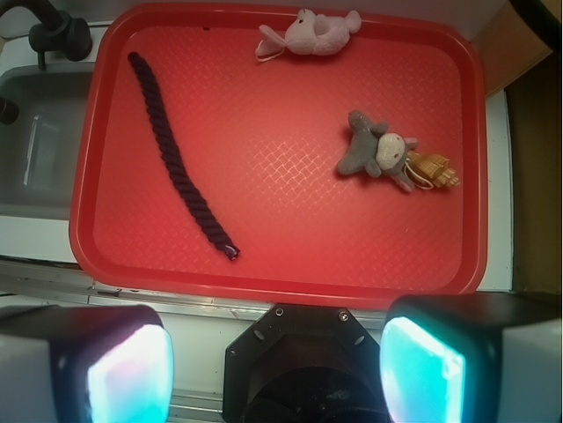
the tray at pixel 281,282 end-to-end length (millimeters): 418
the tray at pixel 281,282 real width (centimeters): 25.7
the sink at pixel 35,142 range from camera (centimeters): 32.0
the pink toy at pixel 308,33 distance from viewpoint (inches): 11.0
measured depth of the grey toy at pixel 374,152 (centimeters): 27.3
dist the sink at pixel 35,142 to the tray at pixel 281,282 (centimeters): 32.6
